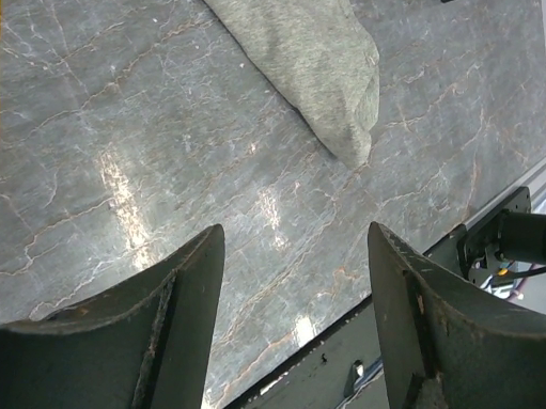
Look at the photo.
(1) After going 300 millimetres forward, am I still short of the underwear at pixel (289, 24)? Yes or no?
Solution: No
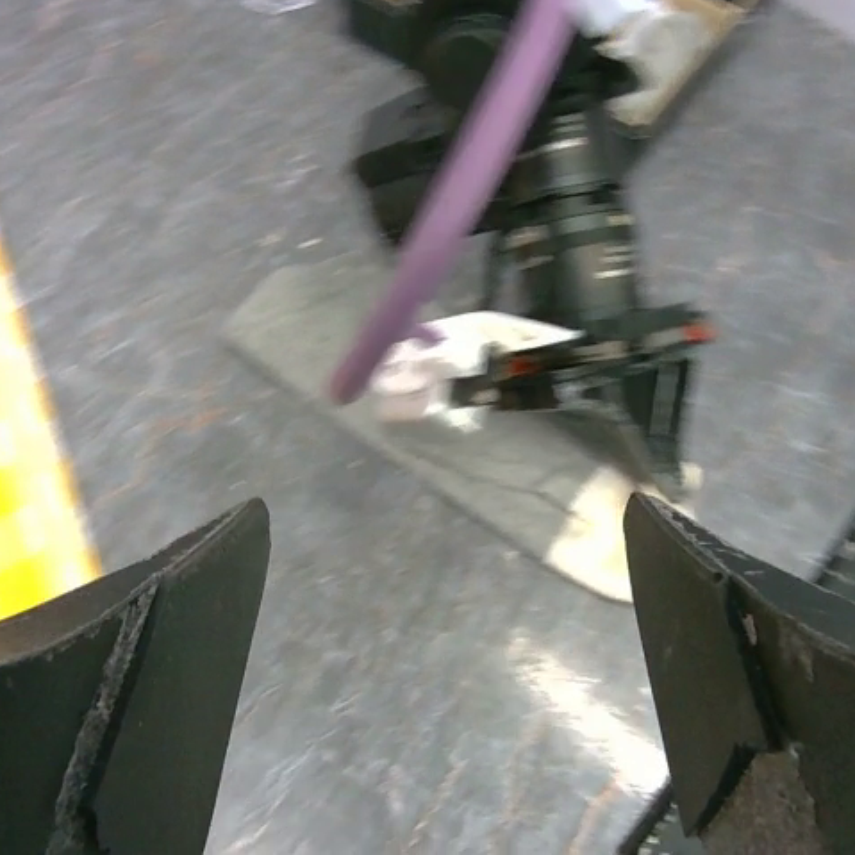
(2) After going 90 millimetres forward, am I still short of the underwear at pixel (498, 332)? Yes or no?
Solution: Yes
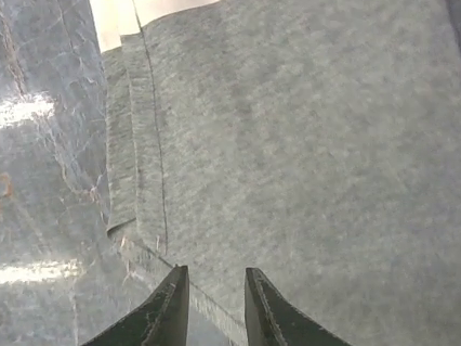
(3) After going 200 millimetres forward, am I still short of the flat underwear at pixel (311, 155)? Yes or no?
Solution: No
